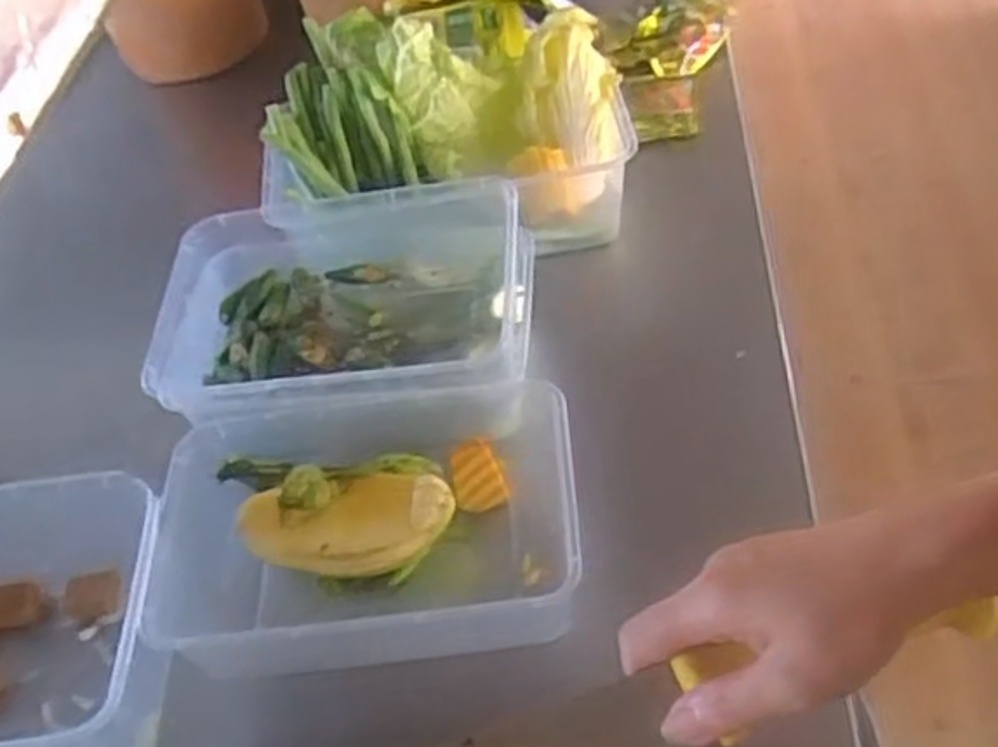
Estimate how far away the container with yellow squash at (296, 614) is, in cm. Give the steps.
Endpoints: (154, 559), (578, 506)
Real span ≈ 23.8 cm
Span in pixels = √((578 - 154)² + (559 - 506)²) = 427 px
Focal length ≈ 1070 px
Distance = focal length · real span / span in pixels = 1070 · 23.8 / 427 = 59.6 cm
